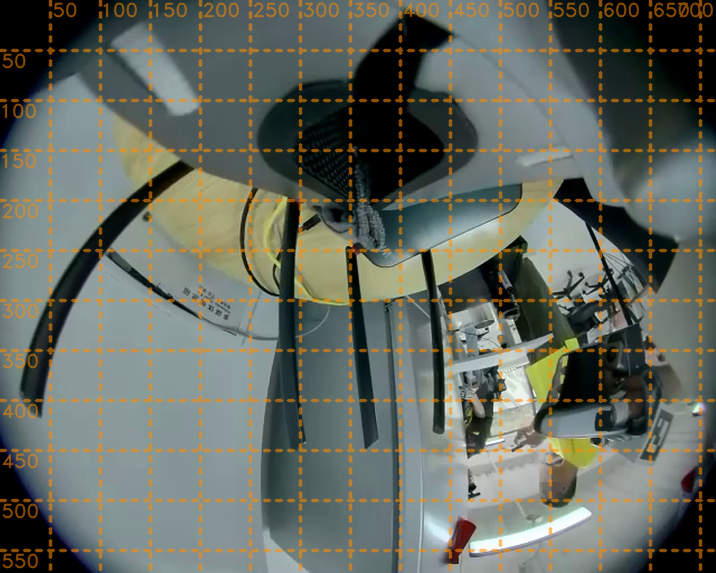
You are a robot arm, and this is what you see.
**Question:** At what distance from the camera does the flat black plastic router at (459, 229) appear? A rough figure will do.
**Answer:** It's about 149 millimeters away.

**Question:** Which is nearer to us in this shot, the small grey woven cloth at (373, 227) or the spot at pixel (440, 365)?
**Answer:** The small grey woven cloth at (373, 227) is closer.

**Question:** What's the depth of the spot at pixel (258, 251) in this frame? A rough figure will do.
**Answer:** I'd say 227 millimeters.

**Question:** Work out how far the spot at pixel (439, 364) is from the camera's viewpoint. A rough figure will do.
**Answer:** The depth is 129 millimeters.

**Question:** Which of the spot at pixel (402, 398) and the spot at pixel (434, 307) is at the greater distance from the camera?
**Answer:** The more distant is the spot at pixel (402, 398).

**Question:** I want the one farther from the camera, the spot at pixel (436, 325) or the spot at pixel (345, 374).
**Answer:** The spot at pixel (345, 374) sits farther back.

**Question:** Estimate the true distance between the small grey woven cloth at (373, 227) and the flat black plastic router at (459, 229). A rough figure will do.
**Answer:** About 103 millimeters.

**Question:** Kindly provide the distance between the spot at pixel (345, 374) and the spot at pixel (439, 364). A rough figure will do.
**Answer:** My estimate is 308 millimeters.

